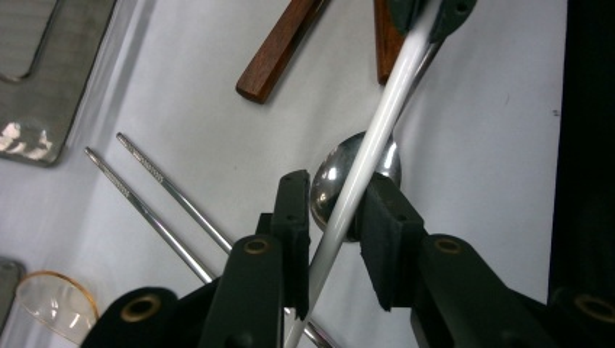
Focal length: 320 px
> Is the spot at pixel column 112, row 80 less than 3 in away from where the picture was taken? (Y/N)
N
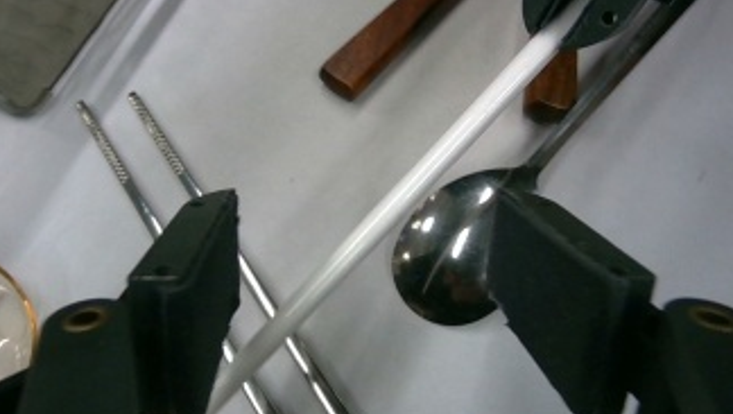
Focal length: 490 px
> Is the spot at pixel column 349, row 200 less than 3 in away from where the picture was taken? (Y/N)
N
